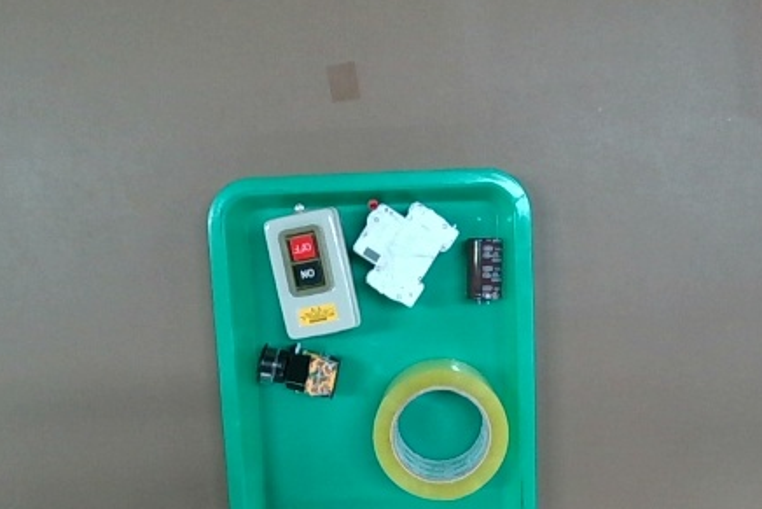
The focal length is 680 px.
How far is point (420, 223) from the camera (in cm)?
54.6
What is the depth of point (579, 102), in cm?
56.8
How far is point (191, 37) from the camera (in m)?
0.56
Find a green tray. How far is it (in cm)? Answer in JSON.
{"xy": [285, 494], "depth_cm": 61.2}
